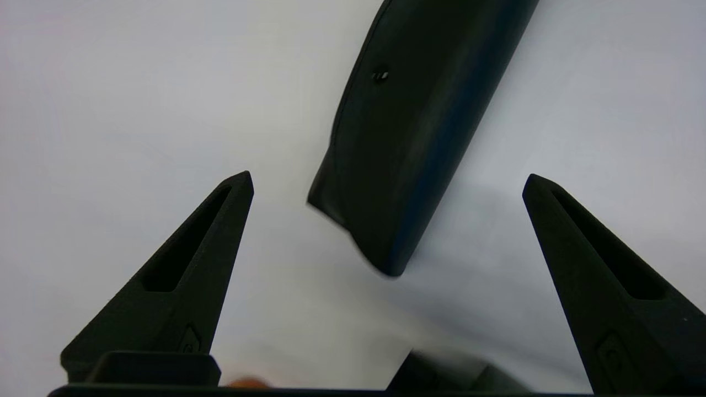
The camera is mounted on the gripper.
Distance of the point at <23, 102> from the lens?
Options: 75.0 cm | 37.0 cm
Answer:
37.0 cm
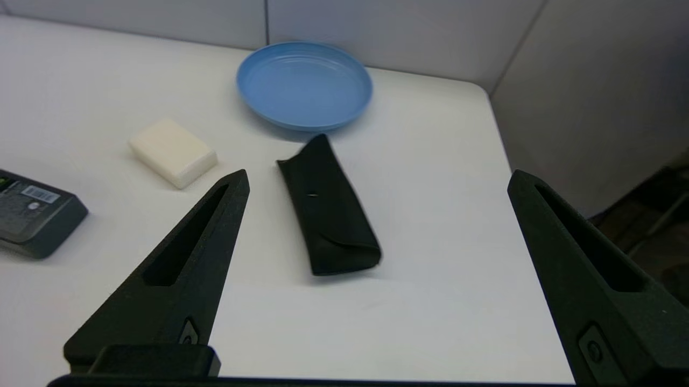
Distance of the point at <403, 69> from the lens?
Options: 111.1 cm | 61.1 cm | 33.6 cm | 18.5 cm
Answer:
61.1 cm
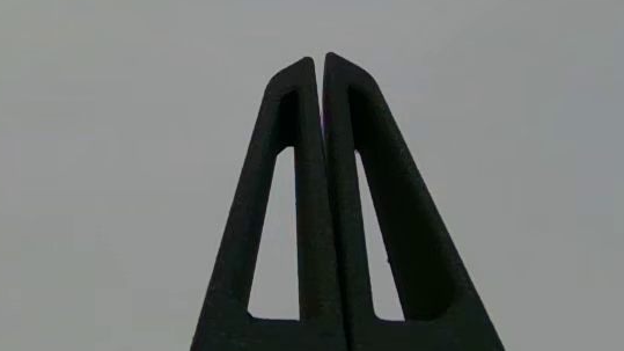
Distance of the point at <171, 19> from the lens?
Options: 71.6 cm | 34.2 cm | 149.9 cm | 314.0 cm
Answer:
34.2 cm
